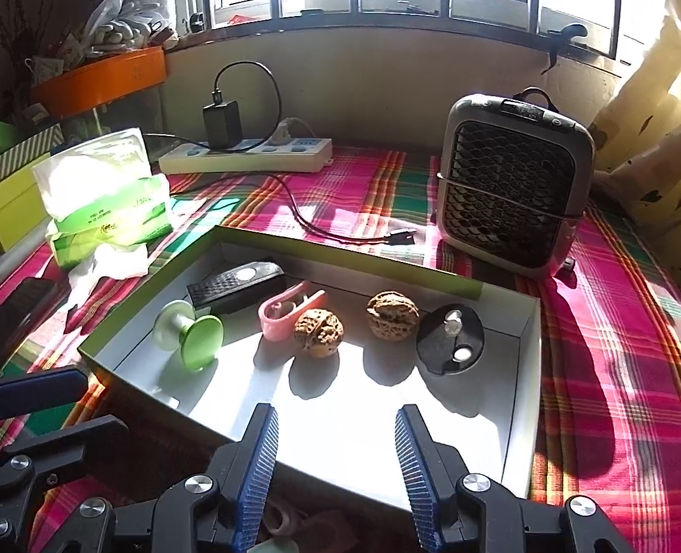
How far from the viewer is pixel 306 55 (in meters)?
0.528

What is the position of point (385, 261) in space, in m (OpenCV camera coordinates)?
(0.029, -0.010, 0.232)

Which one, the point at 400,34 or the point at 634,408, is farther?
the point at 400,34

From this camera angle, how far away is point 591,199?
1.427ft

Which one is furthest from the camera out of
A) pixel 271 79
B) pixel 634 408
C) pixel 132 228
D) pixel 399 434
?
pixel 271 79

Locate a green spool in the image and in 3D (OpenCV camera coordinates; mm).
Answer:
[193,336], at (-82, 32, 190)

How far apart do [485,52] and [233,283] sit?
1.635 feet

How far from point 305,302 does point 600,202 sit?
0.467 meters

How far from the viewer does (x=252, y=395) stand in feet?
0.621

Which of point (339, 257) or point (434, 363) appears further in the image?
point (339, 257)

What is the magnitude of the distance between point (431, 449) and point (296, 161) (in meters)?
0.415

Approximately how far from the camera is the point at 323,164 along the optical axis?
1.542ft

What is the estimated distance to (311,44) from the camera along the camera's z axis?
51.6cm

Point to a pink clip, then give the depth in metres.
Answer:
(283, 307), 0.229 metres

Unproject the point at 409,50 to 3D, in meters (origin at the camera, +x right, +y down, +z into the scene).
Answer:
(0.106, -0.353, 0.481)

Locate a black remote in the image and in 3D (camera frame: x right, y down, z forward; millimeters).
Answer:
(235, 283), at (-69, 3, 234)

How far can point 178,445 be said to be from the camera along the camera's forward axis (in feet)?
0.538

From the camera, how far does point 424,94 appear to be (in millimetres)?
514

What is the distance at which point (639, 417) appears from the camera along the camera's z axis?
0.536 feet

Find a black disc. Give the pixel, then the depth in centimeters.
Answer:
[450, 333], 19.3 centimeters

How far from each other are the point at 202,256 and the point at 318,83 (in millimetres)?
426
